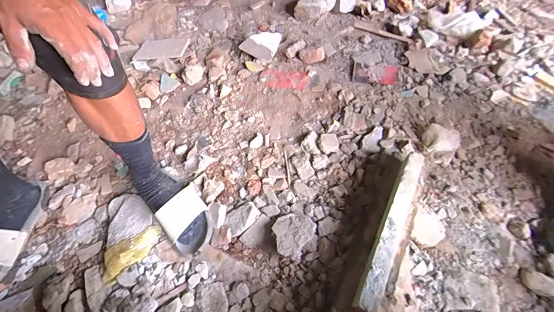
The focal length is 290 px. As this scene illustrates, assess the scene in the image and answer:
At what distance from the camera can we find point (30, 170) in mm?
847

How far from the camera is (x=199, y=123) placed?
90.4 centimetres

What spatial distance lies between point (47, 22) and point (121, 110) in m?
0.201

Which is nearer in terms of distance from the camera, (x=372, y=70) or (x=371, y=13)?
(x=372, y=70)

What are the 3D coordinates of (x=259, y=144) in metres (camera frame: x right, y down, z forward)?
(-0.050, -0.034, 0.832)

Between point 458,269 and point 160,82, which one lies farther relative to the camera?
point 160,82

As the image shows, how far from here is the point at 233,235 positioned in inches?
26.36

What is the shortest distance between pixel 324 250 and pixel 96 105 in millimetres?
537

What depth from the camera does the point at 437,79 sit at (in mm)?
967

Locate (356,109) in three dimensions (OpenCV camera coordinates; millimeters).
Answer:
(246, -146, 890)

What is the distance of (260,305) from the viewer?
57.9 cm

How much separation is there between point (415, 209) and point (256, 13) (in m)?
1.050

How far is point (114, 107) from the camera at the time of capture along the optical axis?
519 millimetres

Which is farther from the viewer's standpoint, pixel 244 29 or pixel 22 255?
pixel 244 29

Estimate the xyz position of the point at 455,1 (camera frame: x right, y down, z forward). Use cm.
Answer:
(77.0, -67.0, 123.7)

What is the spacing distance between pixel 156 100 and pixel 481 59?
1.173 m

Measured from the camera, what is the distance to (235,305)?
59.3 cm

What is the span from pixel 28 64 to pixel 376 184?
68.2 cm

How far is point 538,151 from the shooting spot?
2.612 ft

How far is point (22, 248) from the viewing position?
0.693m

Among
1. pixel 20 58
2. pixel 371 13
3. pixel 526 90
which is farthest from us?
pixel 371 13

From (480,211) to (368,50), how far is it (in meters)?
0.679

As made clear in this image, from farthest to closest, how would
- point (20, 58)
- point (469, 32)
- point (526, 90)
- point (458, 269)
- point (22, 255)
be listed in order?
point (469, 32), point (526, 90), point (22, 255), point (458, 269), point (20, 58)
